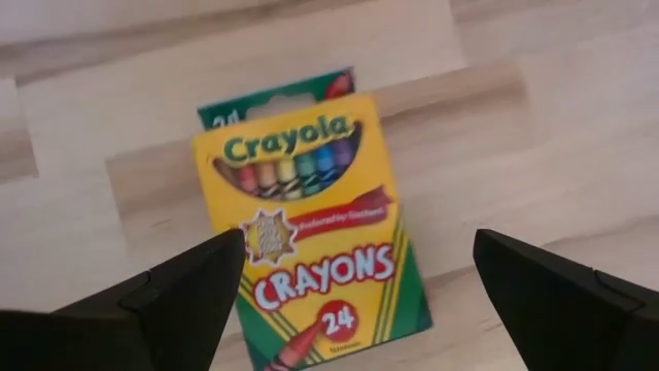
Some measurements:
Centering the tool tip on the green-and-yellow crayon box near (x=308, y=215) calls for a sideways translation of 2 cm left.
